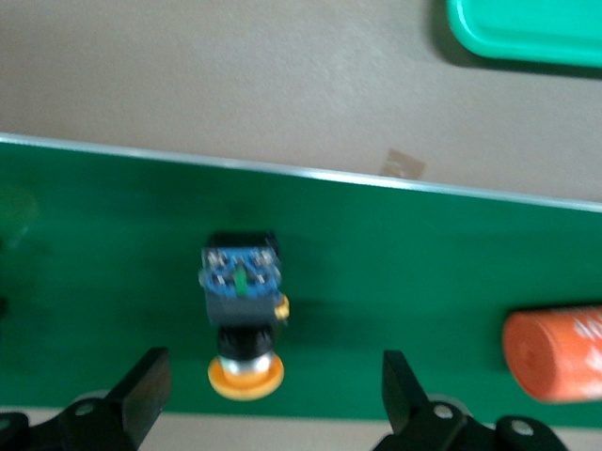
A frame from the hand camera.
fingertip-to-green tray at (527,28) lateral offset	Right by 6 inches
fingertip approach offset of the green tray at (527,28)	4 inches
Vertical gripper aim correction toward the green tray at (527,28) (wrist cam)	Up
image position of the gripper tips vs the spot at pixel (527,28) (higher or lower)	Lower
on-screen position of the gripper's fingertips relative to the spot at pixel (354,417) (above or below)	Above
